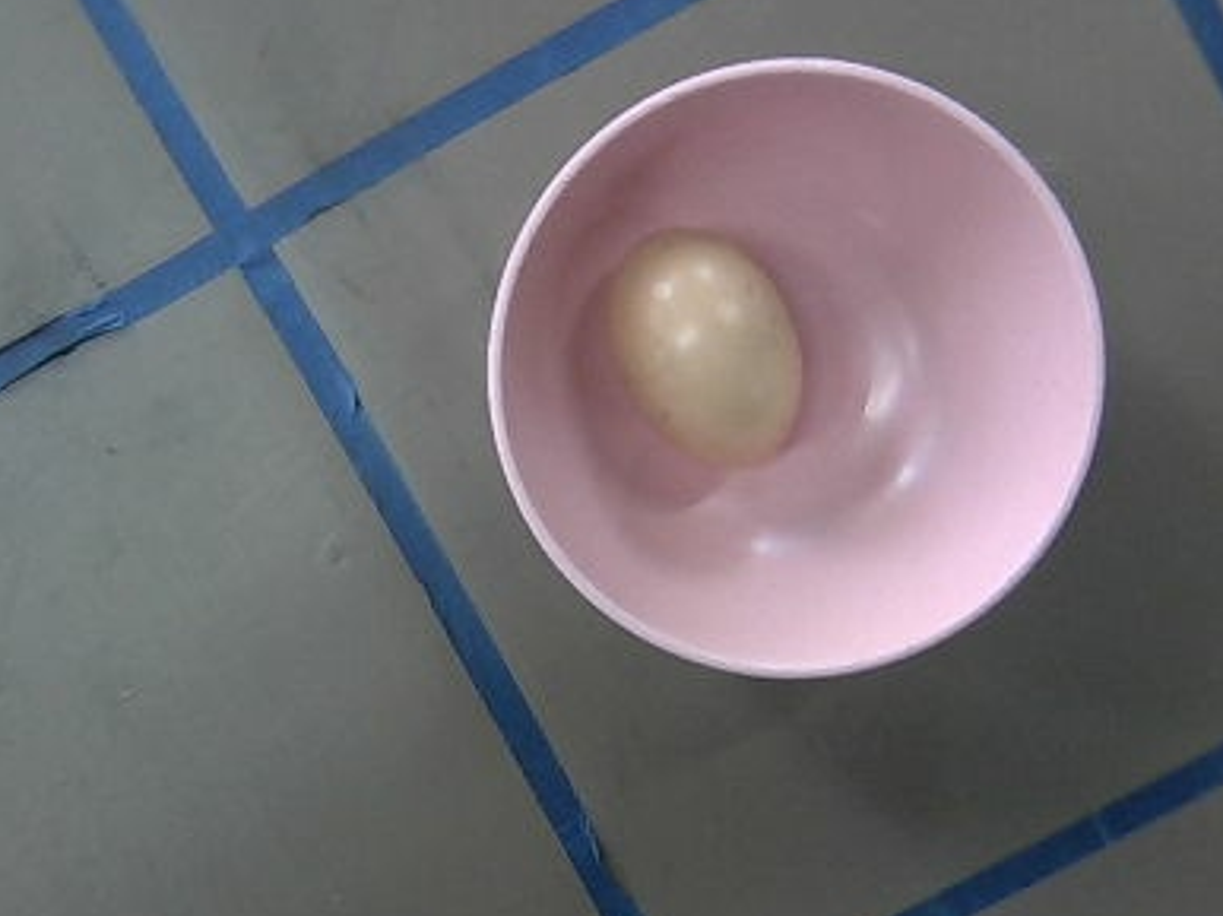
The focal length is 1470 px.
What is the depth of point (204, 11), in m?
0.37
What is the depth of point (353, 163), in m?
0.38
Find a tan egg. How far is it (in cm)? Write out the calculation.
Location: (701, 324)
Edge pixels: (670, 233), (747, 464)
Apparent size = sqrt((747 - 670)**2 + (464 - 233)**2) = 243 px
Actual size ~ 5.8 cm
Distance = focal length * actual size / apparent size = 1470 * 5.8 / 243 = 35.1 cm
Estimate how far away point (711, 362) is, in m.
0.34
